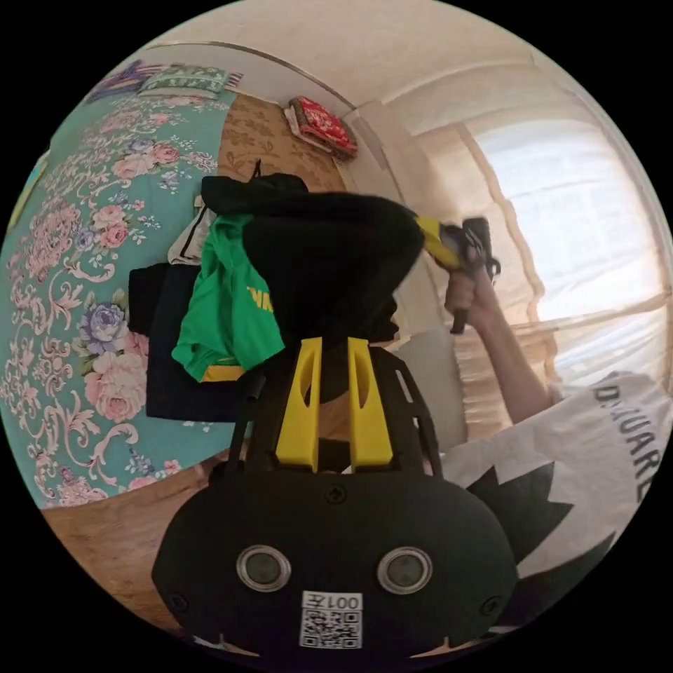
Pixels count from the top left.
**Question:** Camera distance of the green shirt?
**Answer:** ~34.5 centimeters

